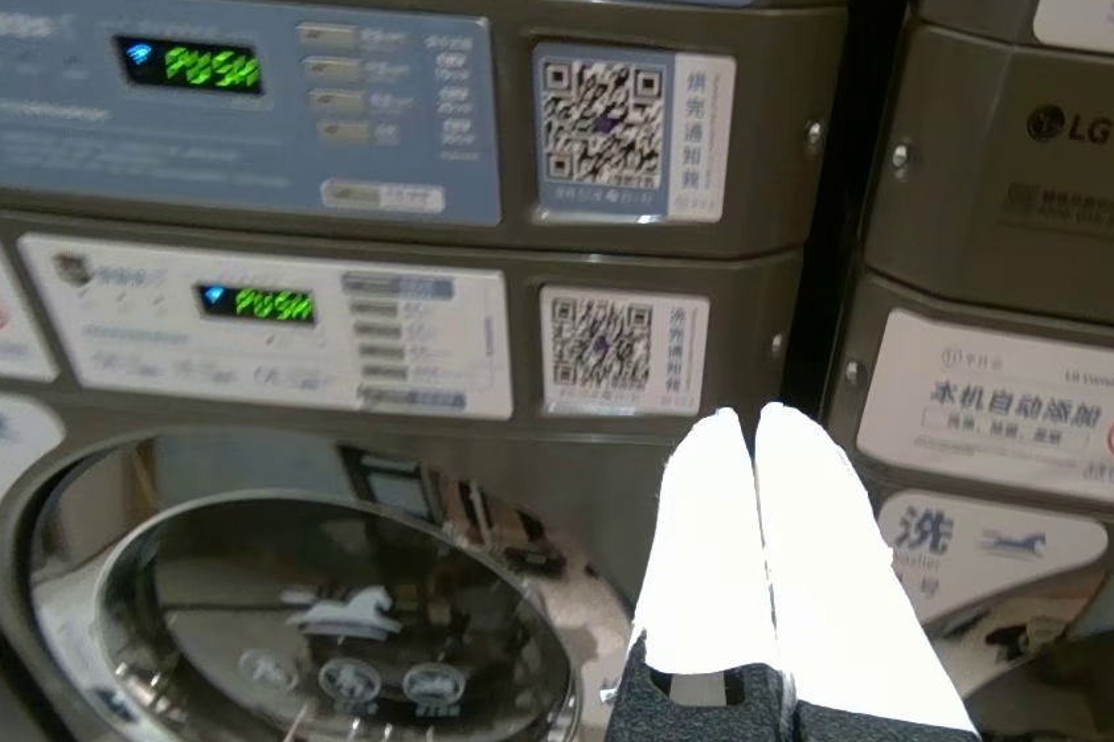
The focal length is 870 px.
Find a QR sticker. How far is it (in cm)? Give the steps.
Location: (619, 337)
Opposite edges: (544, 349), (703, 355)
Apparent size = sqrt((703 - 544)^2 + (355 - 349)^2) = 159 px
True size: about 9.8 cm
Distance = focal length * true size / apparent size = 870 * 9.8 / 159 = 53.6 cm
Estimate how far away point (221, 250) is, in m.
0.493
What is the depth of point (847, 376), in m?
0.545
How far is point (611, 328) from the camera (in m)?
0.526
